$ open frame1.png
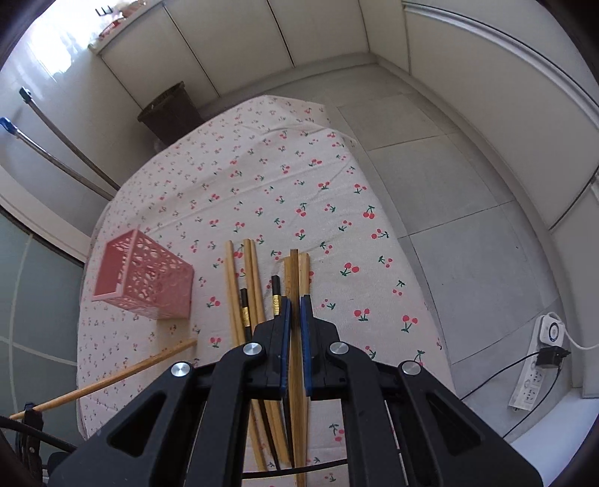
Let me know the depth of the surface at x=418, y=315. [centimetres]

17.8 centimeters.

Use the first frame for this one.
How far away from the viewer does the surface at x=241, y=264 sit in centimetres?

25.9 centimeters.

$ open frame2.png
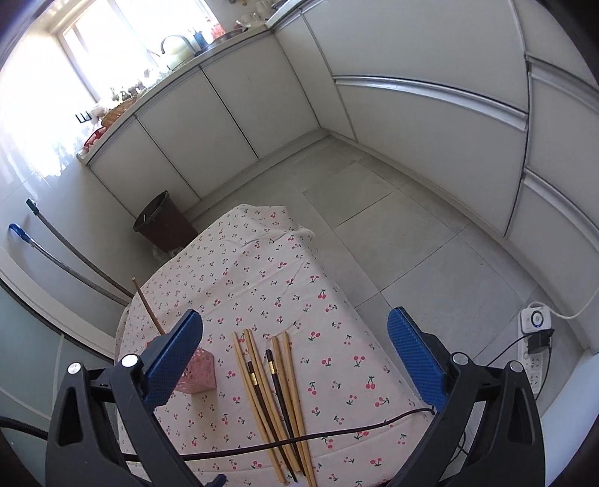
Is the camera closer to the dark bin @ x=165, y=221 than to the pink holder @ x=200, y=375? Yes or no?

No.

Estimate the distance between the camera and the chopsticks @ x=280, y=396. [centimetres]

26.9 centimeters.

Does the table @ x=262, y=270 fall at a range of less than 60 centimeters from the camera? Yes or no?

Yes.

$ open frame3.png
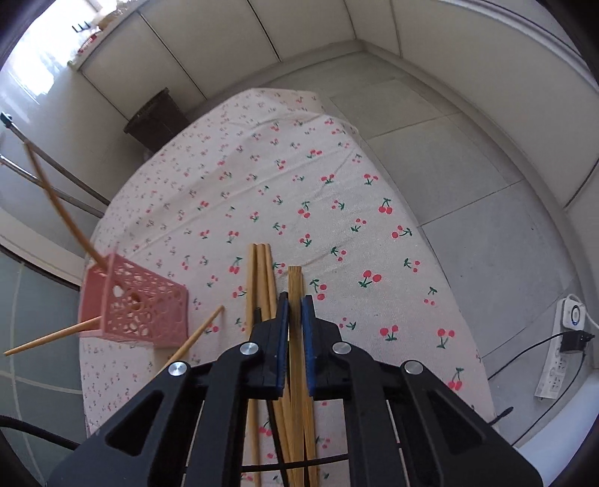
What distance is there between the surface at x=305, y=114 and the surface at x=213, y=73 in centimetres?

90.9 centimeters.

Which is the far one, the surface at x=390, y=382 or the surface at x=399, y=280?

The surface at x=399, y=280.

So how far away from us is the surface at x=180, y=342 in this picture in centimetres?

19.8 centimeters.

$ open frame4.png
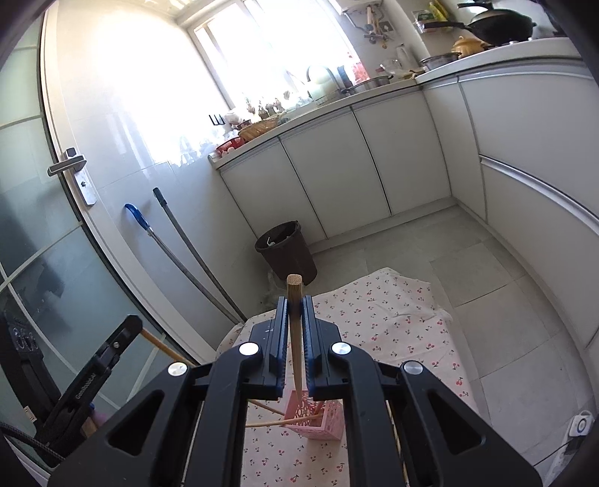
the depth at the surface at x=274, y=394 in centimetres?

6.8 centimeters.

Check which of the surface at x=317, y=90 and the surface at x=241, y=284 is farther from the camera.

The surface at x=317, y=90.

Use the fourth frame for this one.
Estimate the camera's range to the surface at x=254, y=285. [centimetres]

122.0 centimeters.

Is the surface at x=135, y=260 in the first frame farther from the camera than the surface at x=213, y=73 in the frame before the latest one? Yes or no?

No.

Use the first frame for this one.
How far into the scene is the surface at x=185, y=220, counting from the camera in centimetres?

32.3 centimeters.

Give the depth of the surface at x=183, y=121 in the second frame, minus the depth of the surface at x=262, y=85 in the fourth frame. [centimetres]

-55.6 centimeters.

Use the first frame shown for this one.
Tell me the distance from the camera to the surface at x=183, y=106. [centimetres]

76.4 centimeters.

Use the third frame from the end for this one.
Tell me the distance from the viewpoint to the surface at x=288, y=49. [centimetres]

82.1 centimeters.

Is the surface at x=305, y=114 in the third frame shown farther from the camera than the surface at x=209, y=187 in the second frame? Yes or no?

No.

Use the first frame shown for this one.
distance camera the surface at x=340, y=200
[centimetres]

25.5 centimeters.

